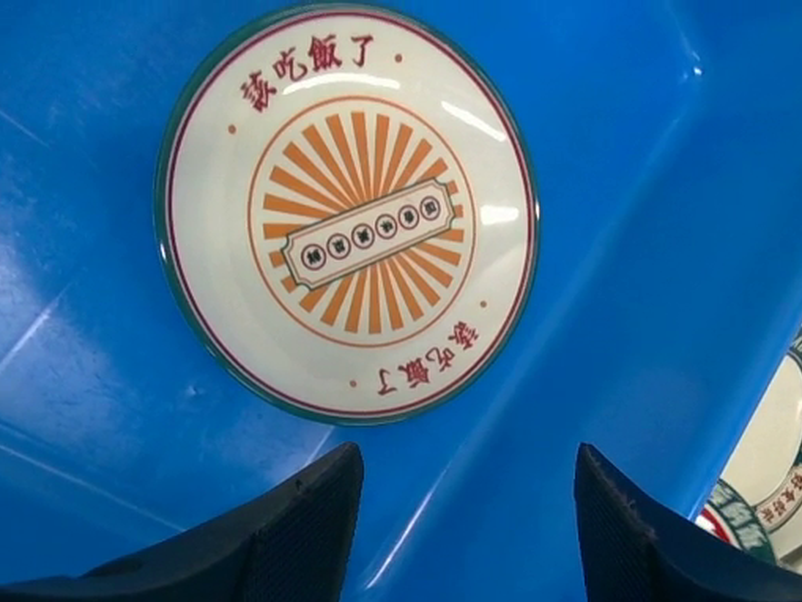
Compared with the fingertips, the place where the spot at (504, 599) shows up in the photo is lower.
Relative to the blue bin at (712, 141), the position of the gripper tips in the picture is lower.
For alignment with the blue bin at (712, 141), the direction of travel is right.
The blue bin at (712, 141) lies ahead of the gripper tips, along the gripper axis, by 29.2 centimeters.
